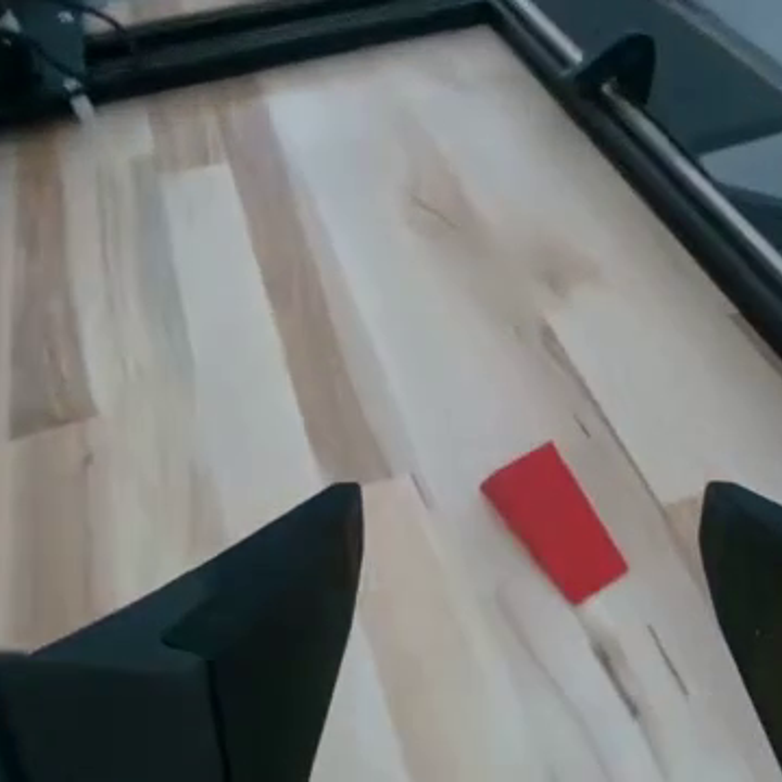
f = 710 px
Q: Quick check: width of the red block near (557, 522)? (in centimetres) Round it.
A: Just about 3 cm.
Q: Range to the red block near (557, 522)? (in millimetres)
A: I'd estimate 279 mm.
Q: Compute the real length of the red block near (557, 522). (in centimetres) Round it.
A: About 6 cm.
